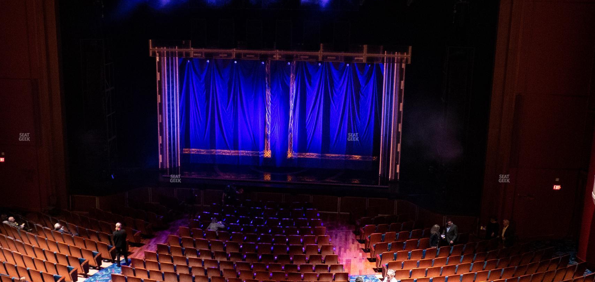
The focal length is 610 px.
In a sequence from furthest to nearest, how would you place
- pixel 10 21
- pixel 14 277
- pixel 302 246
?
pixel 10 21, pixel 302 246, pixel 14 277

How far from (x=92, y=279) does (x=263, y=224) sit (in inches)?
181

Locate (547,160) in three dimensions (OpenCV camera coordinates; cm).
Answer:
(621, 48, 1572)

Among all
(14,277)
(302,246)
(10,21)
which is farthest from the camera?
(10,21)

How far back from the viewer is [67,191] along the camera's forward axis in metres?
17.4

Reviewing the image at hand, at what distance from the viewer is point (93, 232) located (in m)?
14.2

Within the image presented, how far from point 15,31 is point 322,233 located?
9.90m

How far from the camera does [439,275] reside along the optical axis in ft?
39.5

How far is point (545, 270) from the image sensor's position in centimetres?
1238

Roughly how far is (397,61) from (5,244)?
11412mm

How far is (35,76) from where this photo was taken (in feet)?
54.5

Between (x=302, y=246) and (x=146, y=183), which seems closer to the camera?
(x=302, y=246)

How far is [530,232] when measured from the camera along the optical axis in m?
16.1

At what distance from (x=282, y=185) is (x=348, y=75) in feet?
12.8

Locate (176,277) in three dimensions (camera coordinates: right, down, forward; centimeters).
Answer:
(-228, 256, 1140)

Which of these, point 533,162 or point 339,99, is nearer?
point 533,162

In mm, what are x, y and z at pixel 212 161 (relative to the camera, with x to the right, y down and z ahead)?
(-2767, 665, 19720)

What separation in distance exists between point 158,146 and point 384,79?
7241mm

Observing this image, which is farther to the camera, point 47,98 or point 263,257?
point 47,98

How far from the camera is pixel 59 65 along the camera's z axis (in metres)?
16.8

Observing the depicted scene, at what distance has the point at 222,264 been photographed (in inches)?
479

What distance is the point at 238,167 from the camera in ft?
63.8

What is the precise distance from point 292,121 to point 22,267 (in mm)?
9842
